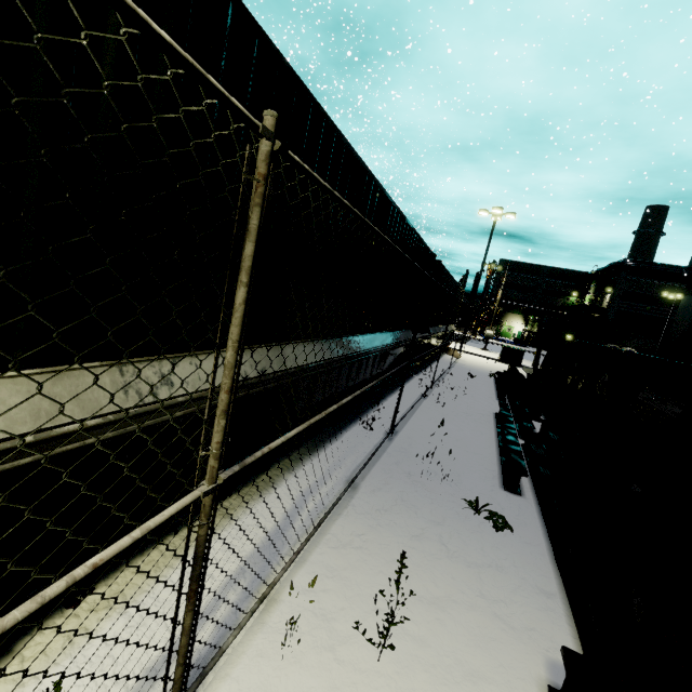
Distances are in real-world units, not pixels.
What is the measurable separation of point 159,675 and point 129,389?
1.70m

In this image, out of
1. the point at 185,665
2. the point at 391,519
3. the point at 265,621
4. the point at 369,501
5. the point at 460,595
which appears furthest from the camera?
the point at 369,501

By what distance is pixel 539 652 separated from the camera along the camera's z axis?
285 cm

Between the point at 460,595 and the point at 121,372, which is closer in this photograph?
the point at 121,372

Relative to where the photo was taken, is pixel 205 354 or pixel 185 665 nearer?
pixel 185 665

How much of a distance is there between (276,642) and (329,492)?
1.83 m

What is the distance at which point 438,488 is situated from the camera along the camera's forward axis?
16.9 feet

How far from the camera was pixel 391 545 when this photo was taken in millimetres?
3717

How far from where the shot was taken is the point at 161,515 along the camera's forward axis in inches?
54.8

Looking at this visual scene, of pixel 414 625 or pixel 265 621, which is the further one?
pixel 414 625

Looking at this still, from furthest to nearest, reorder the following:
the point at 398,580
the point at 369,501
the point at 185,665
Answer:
the point at 369,501 > the point at 398,580 > the point at 185,665

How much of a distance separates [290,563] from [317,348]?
7.69 ft

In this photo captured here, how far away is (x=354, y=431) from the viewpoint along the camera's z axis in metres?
6.12

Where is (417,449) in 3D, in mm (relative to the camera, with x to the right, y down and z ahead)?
(1326, 1905, 6383)

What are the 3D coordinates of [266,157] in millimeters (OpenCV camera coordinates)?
(-326, -774, 1419)

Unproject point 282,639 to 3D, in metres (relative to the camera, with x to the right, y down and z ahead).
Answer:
(-0.46, 2.13, 2.51)

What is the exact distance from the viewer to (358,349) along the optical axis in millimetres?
5738

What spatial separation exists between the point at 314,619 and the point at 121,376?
91.9 inches

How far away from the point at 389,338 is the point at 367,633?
18.5ft

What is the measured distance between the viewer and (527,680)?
259 centimetres

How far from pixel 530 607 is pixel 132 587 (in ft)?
11.3

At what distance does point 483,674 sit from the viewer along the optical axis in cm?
257

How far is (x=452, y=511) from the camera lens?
15.1ft
